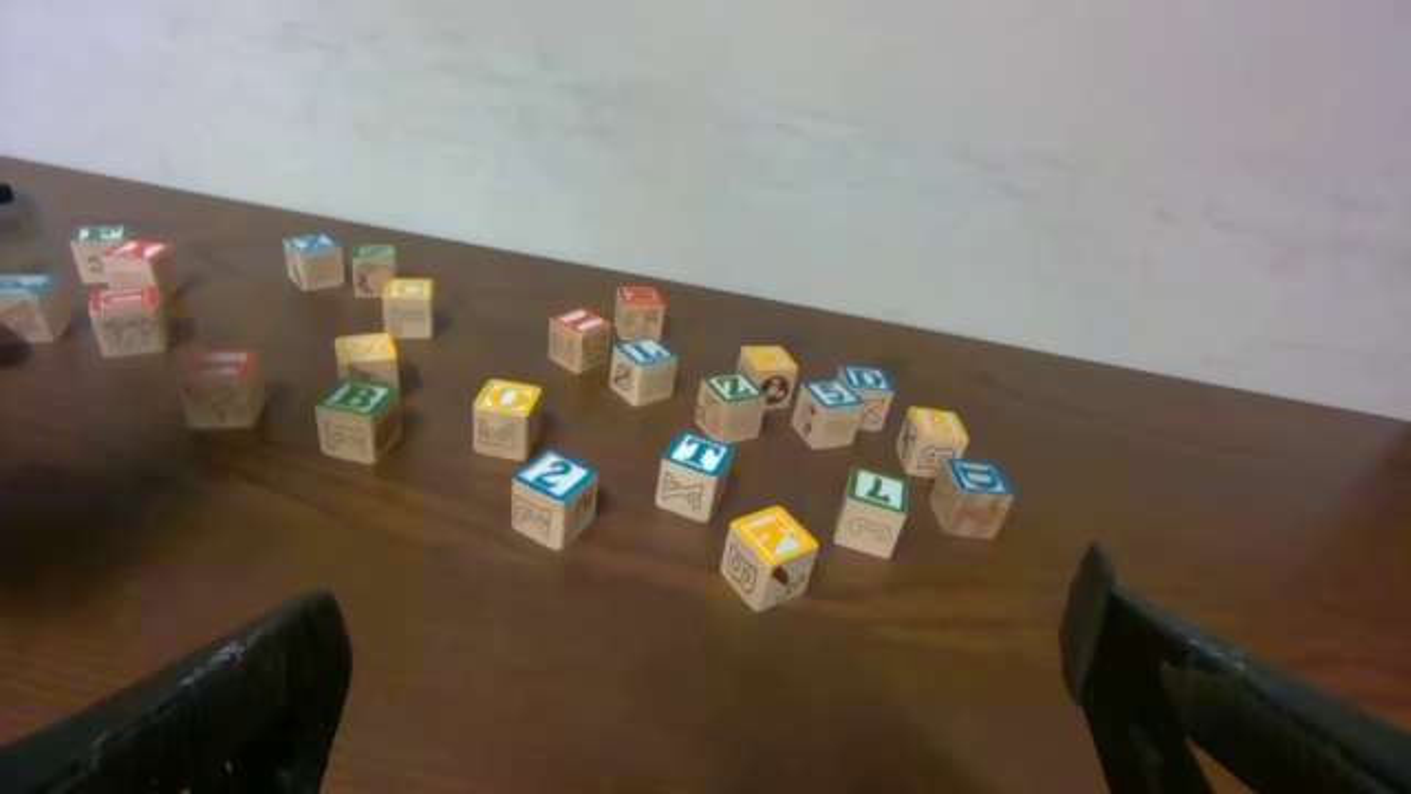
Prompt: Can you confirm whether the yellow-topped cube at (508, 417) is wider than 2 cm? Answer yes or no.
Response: yes

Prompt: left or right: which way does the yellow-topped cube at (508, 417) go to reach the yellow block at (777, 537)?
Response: right

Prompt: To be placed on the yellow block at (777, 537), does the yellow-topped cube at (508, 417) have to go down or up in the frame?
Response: down

